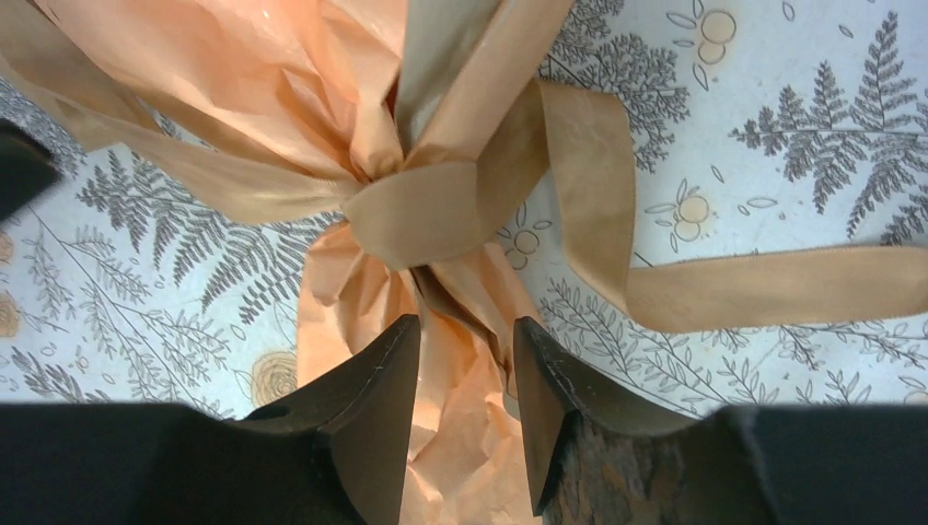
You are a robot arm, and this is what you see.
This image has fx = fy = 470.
**Taking max over x of the image's centre point and the flower at (8, 306), which would be picked, the object or the centre?
1: the object
2: the centre**
2

**Of the gripper's right or left sides in the wrist camera view, which one has the flower at (8, 306)?
1: left
2: right**
1

